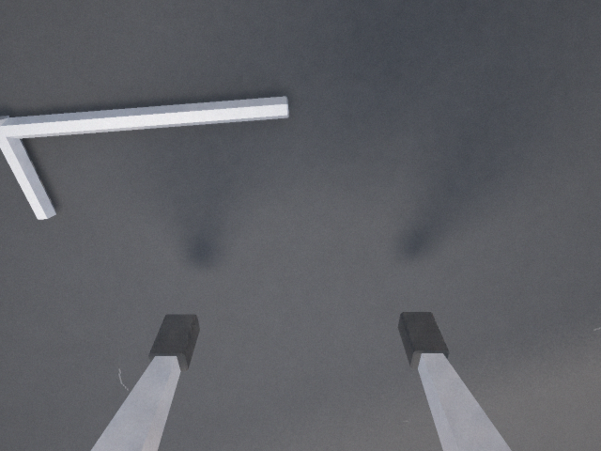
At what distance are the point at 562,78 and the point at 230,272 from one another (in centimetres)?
12.2

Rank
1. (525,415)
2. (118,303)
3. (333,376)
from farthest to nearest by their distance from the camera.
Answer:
(525,415)
(333,376)
(118,303)

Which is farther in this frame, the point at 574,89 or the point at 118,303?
the point at 118,303

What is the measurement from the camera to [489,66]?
10.2 centimetres

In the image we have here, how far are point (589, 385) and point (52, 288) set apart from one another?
0.826 feet

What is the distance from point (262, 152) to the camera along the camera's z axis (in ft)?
0.368

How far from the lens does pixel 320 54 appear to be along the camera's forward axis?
9.8cm

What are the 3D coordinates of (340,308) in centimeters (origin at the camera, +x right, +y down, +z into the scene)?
(1.6, 3.4, 14.9)

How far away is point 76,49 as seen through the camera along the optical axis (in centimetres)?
9.5

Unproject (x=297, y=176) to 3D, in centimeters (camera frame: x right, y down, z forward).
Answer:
(-0.1, -1.6, 11.7)

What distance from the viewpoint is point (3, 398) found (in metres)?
0.171

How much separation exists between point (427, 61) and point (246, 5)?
0.051 metres

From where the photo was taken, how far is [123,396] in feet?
0.570

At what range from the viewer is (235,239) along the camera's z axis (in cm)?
12.9

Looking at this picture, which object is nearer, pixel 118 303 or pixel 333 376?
pixel 118 303

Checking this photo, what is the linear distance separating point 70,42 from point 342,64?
0.071 metres

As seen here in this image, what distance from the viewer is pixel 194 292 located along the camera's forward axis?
0.463ft
